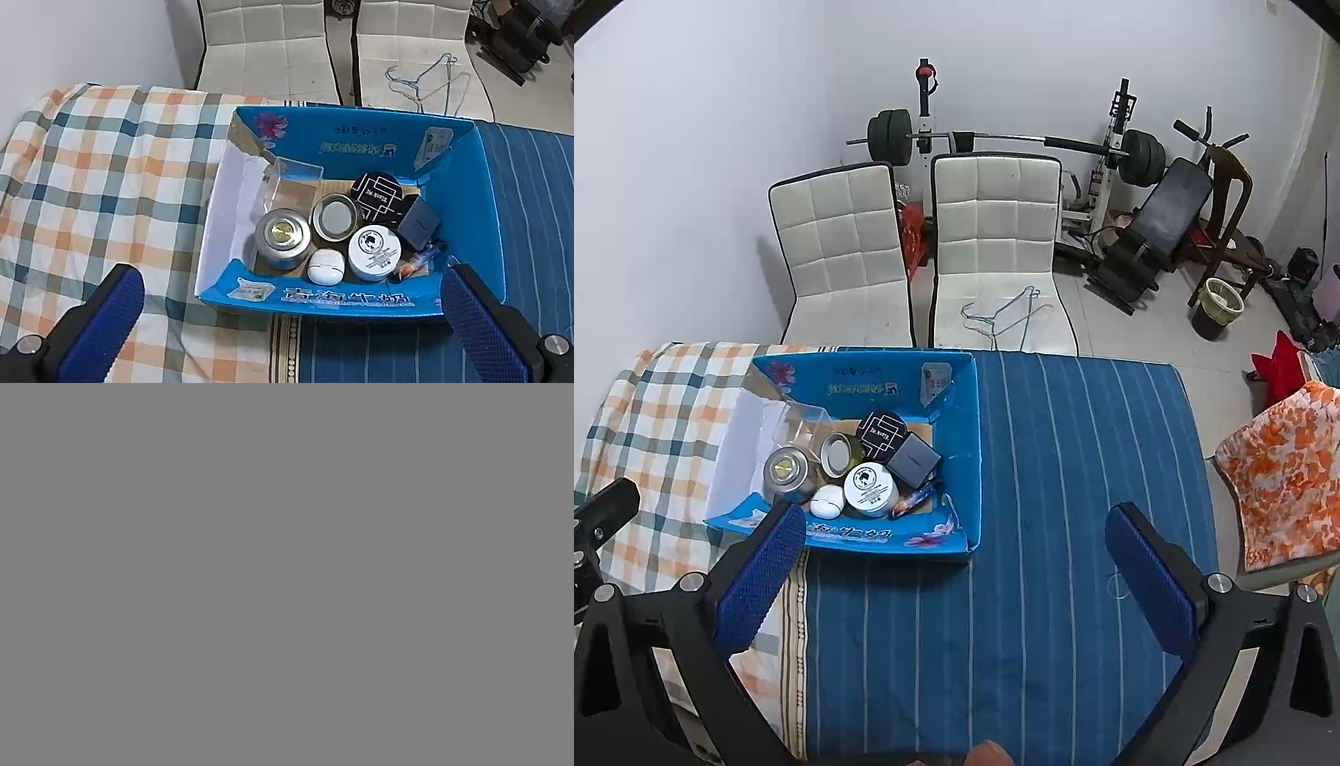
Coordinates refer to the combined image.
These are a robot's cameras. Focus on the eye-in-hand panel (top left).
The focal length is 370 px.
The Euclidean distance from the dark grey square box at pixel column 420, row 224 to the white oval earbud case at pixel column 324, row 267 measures 13 centimeters.
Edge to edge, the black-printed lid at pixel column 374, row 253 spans 7 centimeters.
